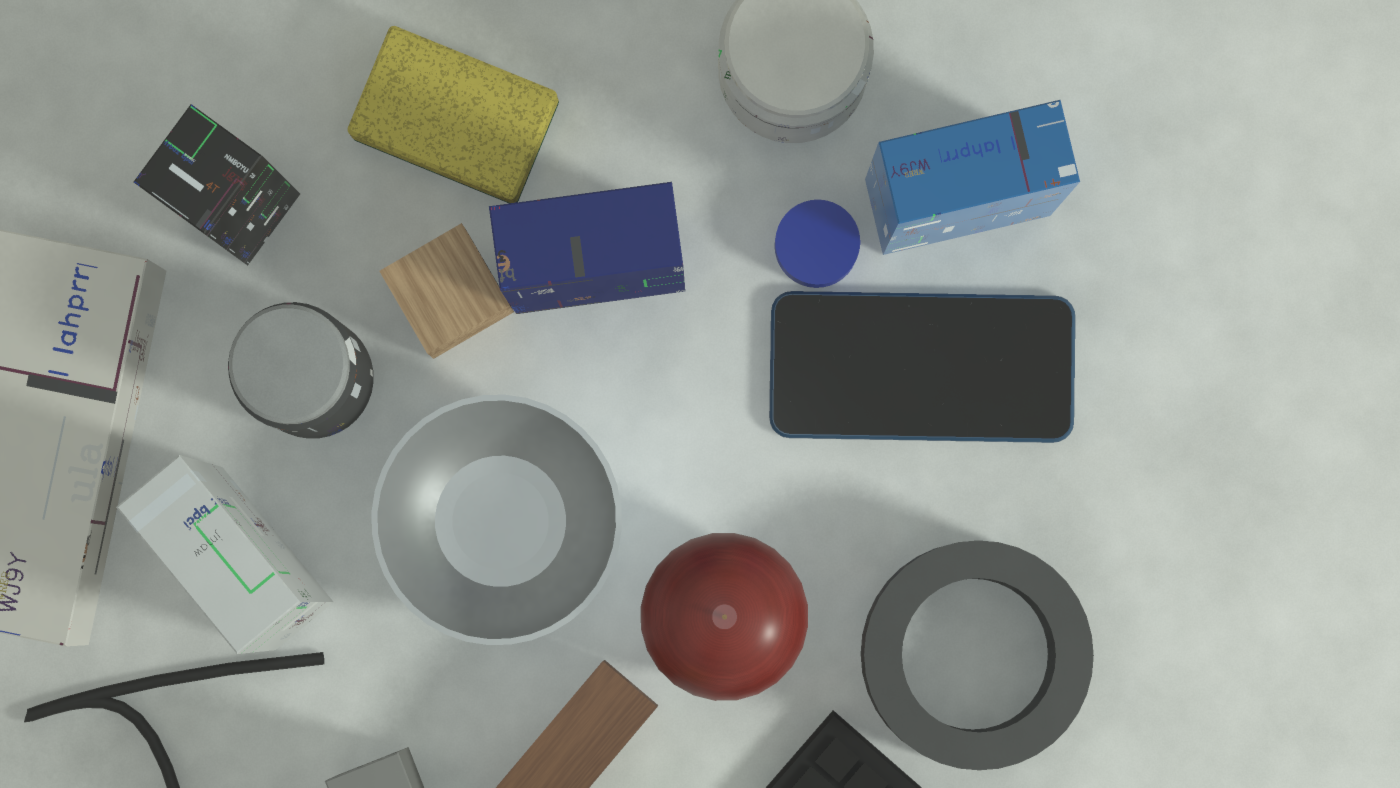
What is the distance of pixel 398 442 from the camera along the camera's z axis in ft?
6.68

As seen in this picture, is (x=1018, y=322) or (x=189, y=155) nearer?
(x=189, y=155)

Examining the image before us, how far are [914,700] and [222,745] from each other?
1.153ft

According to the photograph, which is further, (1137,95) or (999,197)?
(1137,95)

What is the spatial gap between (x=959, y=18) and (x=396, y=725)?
1.506 feet

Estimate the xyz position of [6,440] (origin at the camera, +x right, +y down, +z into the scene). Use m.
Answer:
(-0.339, 0.023, 1.965)

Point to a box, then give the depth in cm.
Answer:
(218, 184), 186.6 cm

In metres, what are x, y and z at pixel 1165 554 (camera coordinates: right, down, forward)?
(0.236, 0.081, 2.032)

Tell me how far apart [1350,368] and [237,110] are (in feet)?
1.91

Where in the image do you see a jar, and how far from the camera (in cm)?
(300, 370), 191.1 cm

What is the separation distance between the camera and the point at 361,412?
6.647 feet

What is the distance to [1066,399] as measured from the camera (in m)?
2.03

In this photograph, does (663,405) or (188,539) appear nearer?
(188,539)

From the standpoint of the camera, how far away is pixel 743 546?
1.97 meters

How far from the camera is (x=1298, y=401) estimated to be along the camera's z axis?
203.6cm

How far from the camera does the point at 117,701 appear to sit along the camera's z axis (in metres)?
2.02

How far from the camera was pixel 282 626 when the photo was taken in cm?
192.1

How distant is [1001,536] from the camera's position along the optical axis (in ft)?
6.67

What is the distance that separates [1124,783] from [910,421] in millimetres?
212
